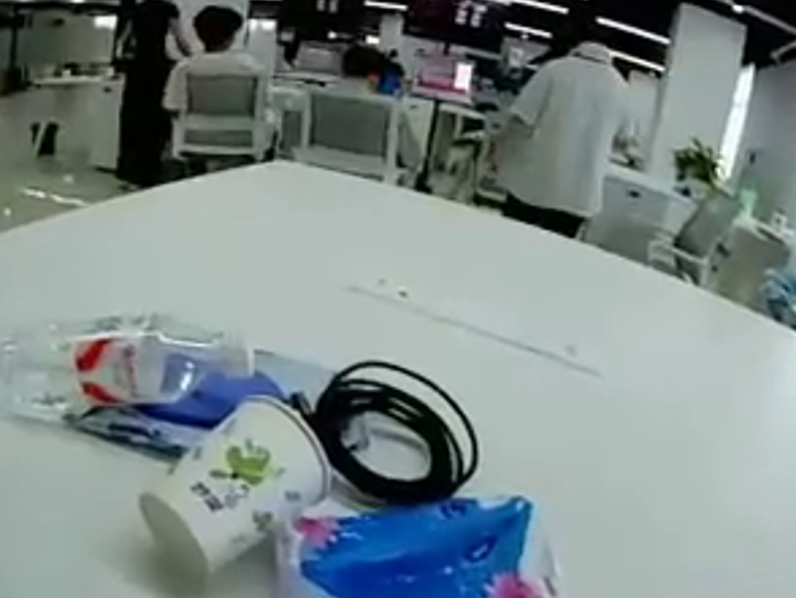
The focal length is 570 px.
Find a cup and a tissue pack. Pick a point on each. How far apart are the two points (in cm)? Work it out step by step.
Cup: at (231, 483), depth ≈ 26.7 cm
Tissue pack: at (418, 585), depth ≈ 26.5 cm
Difference across the image ≈ 10.4 cm
Depth difference = 26.7 - 26.5 = 0.2 cm
Straight-line distance = √(difference across the image² + depth difference²) = √(10.4² + 0.2²) = 10.4 cm
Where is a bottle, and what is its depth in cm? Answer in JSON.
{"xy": [131, 374], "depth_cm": 35.3}
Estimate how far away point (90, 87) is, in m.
4.291
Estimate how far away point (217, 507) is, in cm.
25.9
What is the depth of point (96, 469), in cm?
33.5
